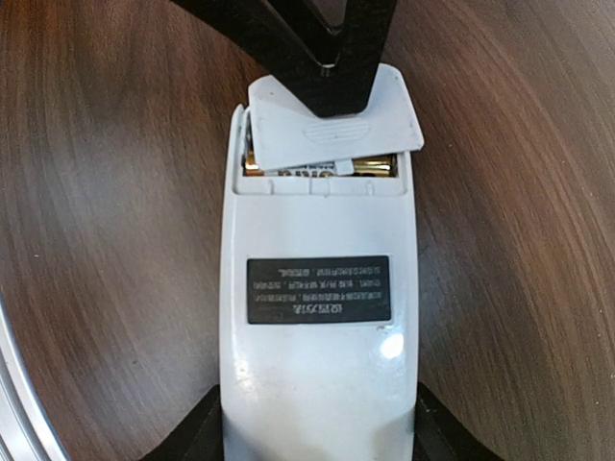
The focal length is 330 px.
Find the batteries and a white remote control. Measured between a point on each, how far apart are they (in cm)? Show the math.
Batteries: pixel (370, 166), depth ~ 9.0 cm
White remote control: pixel (318, 317), depth ~ 8.0 cm
Difference across the image ~ 4.2 cm
Depth difference = 9.0 - 8.0 = 1.0 cm
Straight-line distance = sqrt(difference across the image**2 + depth difference**2) = sqrt(4.2**2 + 1.0**2) = 4.3 cm
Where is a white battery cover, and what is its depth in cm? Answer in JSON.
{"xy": [333, 127], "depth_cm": 8.9}
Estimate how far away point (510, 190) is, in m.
0.112
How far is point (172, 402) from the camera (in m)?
0.093
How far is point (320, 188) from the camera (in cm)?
8.7
